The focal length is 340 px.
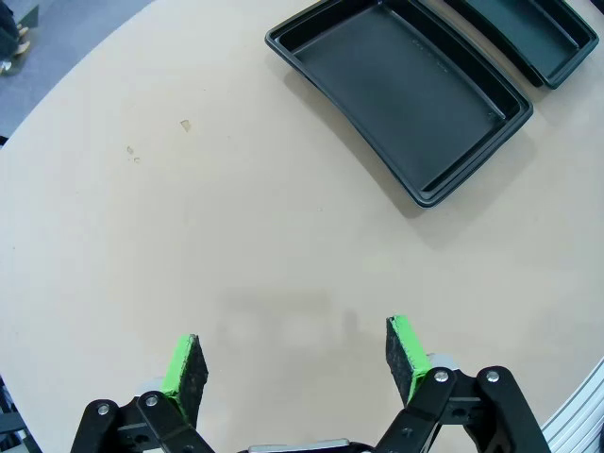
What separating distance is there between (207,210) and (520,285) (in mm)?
256

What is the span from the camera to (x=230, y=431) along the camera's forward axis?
232 mm

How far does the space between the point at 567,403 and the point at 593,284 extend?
0.359 ft

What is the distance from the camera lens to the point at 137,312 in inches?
9.96

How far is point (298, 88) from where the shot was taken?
0.885 feet

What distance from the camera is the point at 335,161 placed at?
257 mm

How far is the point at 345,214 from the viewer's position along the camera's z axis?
0.250 metres

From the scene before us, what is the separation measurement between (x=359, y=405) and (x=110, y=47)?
428 millimetres

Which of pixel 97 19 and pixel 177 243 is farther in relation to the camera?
pixel 97 19

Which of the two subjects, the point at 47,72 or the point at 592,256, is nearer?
the point at 592,256

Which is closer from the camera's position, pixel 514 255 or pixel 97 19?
pixel 514 255

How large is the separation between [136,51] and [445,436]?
0.460 metres

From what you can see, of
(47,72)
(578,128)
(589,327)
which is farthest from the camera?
(47,72)

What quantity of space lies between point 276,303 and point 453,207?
152 millimetres

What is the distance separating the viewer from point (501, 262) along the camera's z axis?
23.4cm

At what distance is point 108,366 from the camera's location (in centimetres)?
24.8

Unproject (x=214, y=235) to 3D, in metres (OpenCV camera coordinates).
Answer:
(-0.066, 0.003, 0.257)

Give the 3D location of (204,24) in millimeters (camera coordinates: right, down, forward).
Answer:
(-98, -210, 292)

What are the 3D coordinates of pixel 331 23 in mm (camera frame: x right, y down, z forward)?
(28, -186, 266)

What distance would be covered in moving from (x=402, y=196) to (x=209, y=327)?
0.176 meters

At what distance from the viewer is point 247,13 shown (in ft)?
0.947

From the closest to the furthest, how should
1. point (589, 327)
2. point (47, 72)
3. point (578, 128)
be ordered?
point (589, 327)
point (578, 128)
point (47, 72)

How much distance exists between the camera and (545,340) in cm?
22.0
